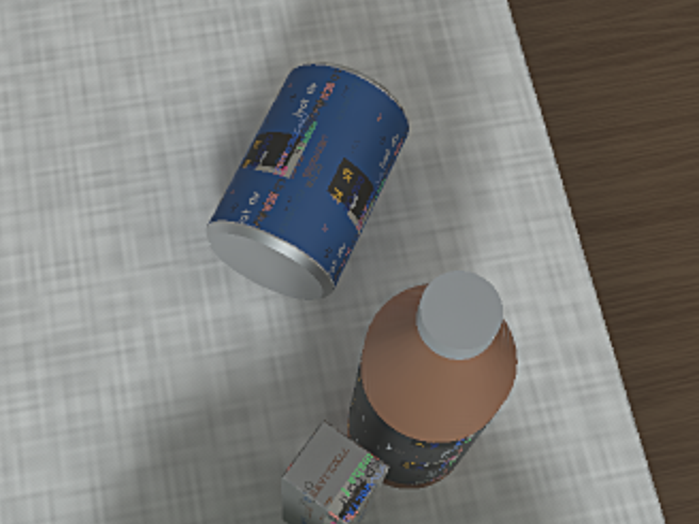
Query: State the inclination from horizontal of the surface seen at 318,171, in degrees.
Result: 13
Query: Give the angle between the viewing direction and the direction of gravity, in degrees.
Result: 21
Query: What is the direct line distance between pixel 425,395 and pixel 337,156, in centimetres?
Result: 17
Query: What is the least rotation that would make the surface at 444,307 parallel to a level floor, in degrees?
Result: 0
